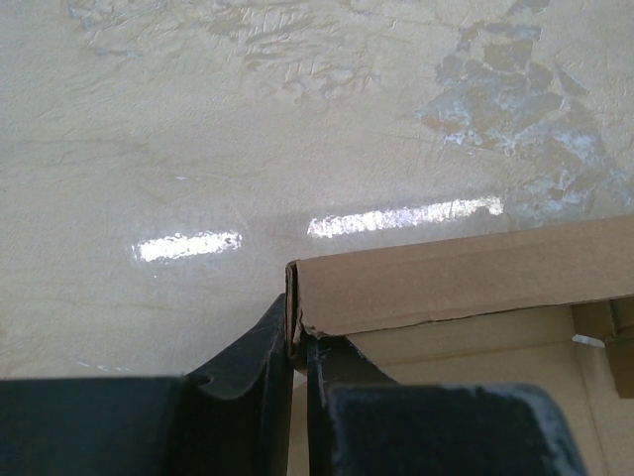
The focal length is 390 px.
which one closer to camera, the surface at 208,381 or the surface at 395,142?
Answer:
surface at 208,381
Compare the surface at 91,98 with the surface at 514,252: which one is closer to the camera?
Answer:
surface at 514,252
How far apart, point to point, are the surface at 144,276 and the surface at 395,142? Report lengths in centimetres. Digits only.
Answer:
15.0
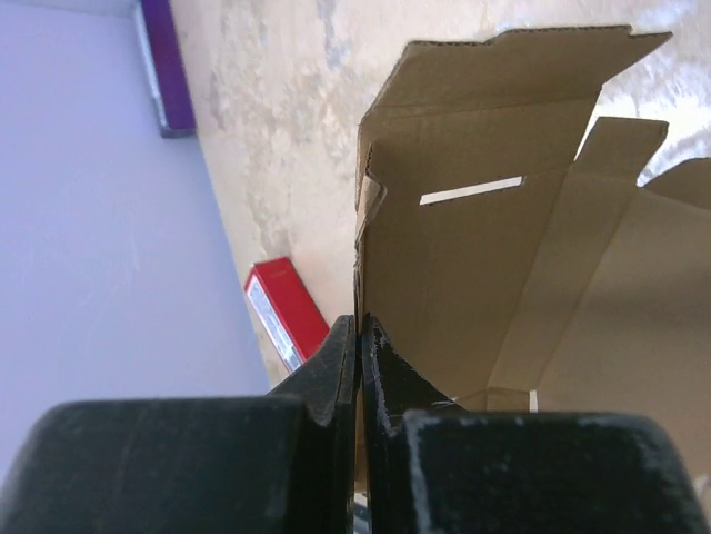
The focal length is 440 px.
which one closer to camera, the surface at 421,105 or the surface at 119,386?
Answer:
surface at 421,105
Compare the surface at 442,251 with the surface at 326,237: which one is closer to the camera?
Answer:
surface at 442,251
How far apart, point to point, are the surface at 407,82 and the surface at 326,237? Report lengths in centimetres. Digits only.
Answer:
31.8
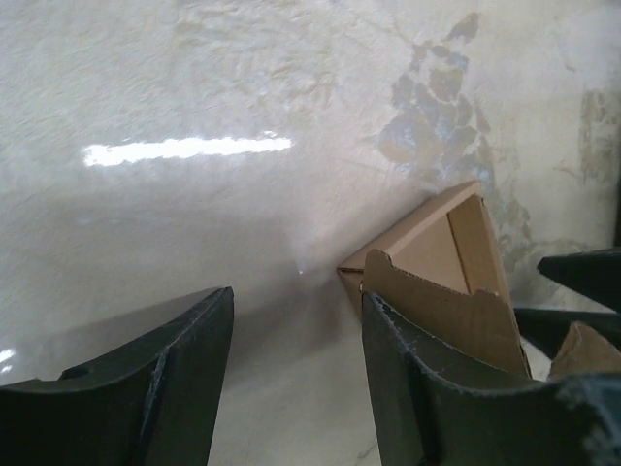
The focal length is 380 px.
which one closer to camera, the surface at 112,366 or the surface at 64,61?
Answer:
surface at 112,366
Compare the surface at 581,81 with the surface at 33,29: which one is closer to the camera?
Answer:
surface at 33,29
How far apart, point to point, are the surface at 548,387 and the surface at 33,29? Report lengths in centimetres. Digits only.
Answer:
15.2
